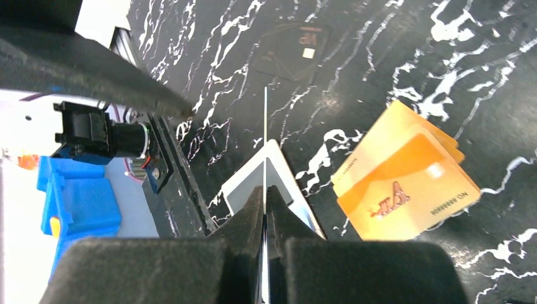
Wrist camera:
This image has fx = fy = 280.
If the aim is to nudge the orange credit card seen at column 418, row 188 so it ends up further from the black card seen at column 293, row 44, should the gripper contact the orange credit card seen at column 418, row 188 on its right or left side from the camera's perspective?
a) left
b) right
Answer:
a
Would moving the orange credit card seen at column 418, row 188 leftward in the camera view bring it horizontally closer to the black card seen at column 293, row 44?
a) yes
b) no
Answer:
a
